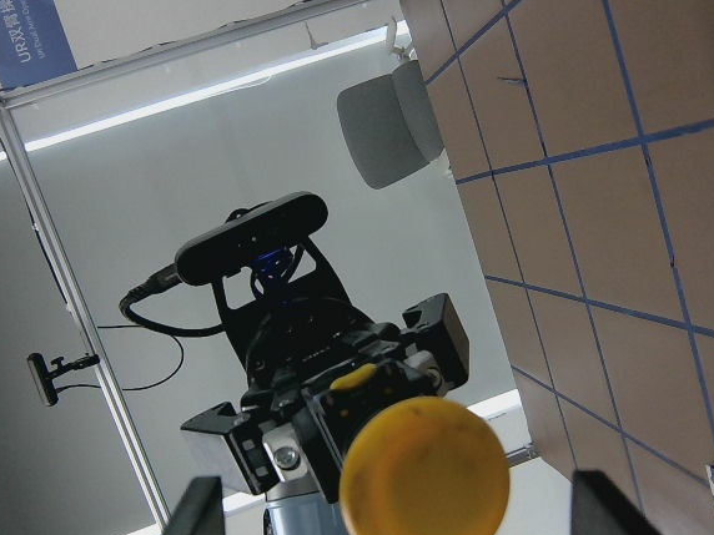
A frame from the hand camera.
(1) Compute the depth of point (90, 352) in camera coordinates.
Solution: 128.7 cm
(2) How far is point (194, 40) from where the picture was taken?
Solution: 136.6 cm
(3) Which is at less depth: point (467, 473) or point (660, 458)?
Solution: Point (467, 473)
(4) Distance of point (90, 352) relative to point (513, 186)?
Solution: 97.0 cm
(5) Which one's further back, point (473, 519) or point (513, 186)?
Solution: Point (513, 186)
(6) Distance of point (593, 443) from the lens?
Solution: 112.2 cm
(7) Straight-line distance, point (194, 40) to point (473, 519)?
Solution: 142.8 cm
